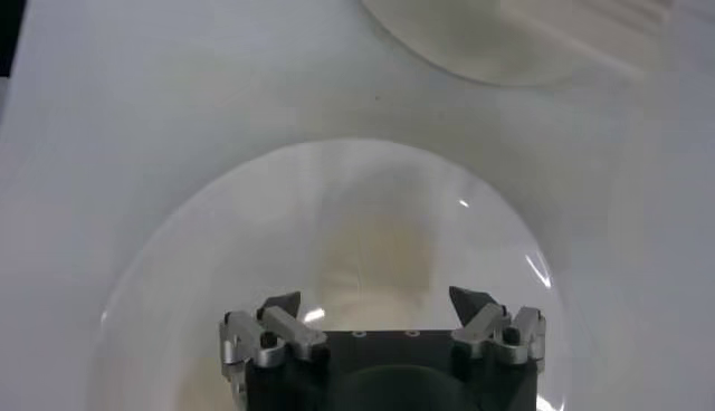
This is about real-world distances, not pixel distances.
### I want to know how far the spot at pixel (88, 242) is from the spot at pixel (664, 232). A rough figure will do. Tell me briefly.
Around 44 centimetres, point to point.

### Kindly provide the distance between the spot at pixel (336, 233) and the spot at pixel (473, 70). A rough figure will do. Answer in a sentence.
It comes to 16 centimetres.

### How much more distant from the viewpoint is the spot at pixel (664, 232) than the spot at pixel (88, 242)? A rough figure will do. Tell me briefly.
Just about 10 centimetres.

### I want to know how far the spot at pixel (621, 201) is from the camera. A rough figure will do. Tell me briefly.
About 31 centimetres from the camera.

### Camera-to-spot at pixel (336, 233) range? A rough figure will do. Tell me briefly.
Depth: 25 centimetres.

